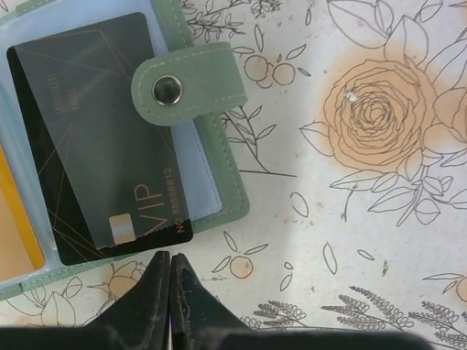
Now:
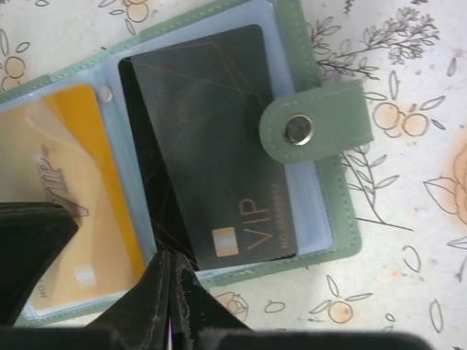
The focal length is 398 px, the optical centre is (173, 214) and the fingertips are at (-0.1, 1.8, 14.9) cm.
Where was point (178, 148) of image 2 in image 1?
[70, 136]
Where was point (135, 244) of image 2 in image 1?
[28, 227]
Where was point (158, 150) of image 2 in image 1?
[49, 138]
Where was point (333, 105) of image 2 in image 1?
[200, 62]
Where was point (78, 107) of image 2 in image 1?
out of view
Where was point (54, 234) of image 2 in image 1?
out of view
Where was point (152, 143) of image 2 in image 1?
[43, 131]
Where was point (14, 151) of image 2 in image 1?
out of view
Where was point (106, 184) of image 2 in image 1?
out of view
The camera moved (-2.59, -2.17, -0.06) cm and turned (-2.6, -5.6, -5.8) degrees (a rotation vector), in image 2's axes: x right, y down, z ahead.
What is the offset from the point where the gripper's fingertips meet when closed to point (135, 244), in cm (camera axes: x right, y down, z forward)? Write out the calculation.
Same point in image 1: (28, 227)
Lens distortion: small
Corrected for the turn = (28, 227) rotated by (2.6, 5.6, 5.8) degrees = (71, 196)
Shift in x = 71 - 135 = -64 px
Pixels from centre = 71 - 173 = -102 px
Depth = (focal length * move right - pixels from centre * move ahead) / shift = (398 * (-2.59) - (-102) * (-0.06)) / (-64) = (-1030.82 - 6.12) / (-64) = -1036.94 / (-64) = 16.2 cm
Right of the camera = (x - centre x) * depth / focal length = (135 - 173) * 16.2 / 398 = -1.5 cm
Down from the camera = (y - centre y) * depth / focal length = (244 - 214) * 16.2 / 398 = 1.2 cm
Offset = (right, down, depth) - fingertips = (-1.5, 1.2, 16.2) - (-0.1, 1.8, 14.9) = (-1.4, -0.6, 1.3) cm
Would closing now pinch that exact spot? maybe
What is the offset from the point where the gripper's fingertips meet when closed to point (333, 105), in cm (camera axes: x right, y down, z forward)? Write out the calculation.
Same point in image 1: (200, 62)
Lens distortion: small
Corrected for the turn = (200, 62) rotated by (2.6, 5.6, 5.8) degrees = (257, 44)
Shift in x = 257 - 333 = -76 px
Pixels from centre = 257 - 173 = 84 px
Depth = (focal length * move right - pixels from centre * move ahead) / shift = (398 * (-2.59) - 84 * (-0.06)) / (-76) = (-1030.82 - (-5.04)) / (-76) = -1025.78 / (-76) = 13.5 cm
Right of the camera = (x - centre x) * depth / focal length = (333 - 173) * 13.5 / 398 = 5.4 cm
Down from the camera = (y - centre y) * depth / focal length = (105 - 214) * 13.5 / 398 = -3.7 cm
Offset = (right, down, depth) - fingertips = (5.4, -3.7, 13.5) - (-0.1, 1.8, 14.9) = (5.5, -5.5, -1.4) cm
Would closing now pinch that exact spot? no
